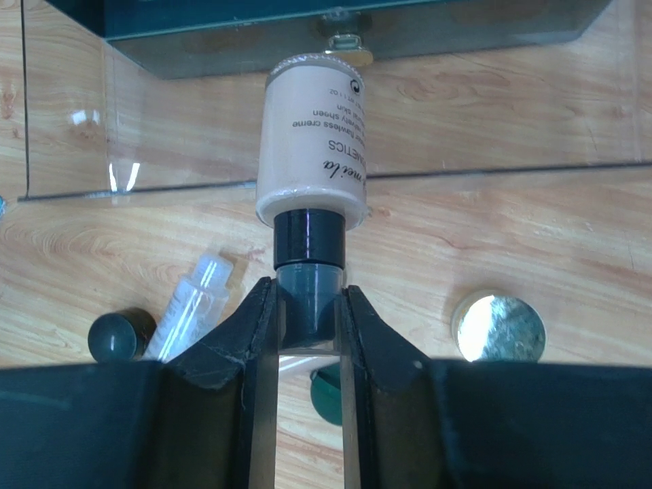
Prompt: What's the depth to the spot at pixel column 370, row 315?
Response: ~0.111 m

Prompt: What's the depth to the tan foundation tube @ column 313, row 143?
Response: ~0.132 m

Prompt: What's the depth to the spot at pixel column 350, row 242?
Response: ~0.349 m

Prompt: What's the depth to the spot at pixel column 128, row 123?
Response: ~0.381 m

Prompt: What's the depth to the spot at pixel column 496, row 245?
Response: ~0.331 m

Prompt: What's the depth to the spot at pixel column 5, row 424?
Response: ~0.031 m

